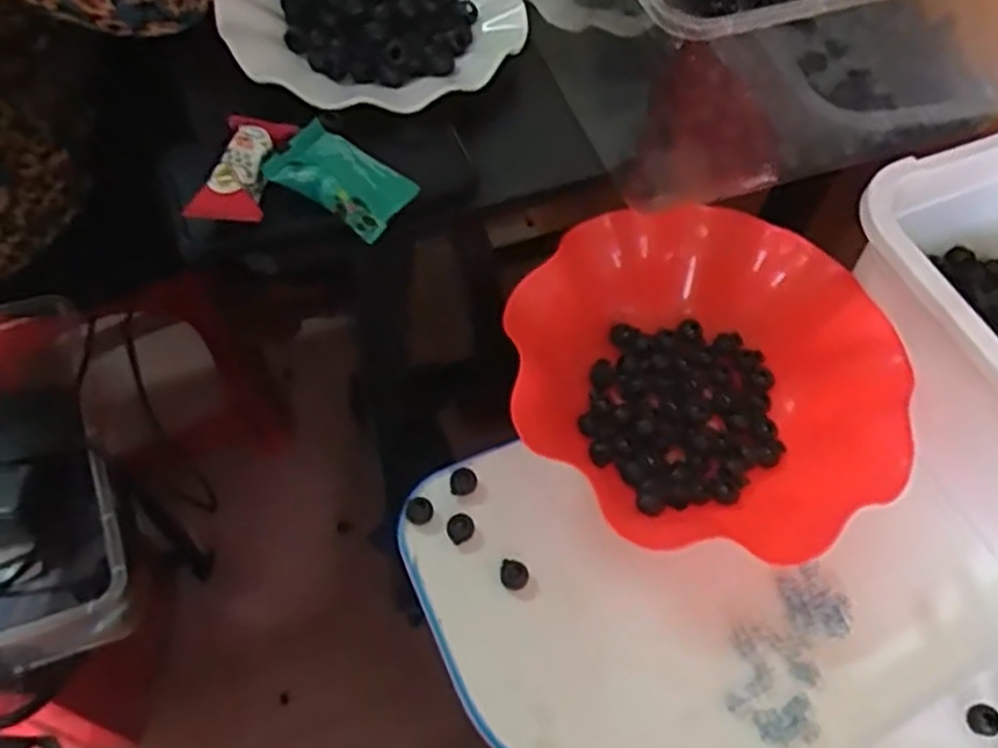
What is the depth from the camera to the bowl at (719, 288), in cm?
49.6
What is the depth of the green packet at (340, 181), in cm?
43.2
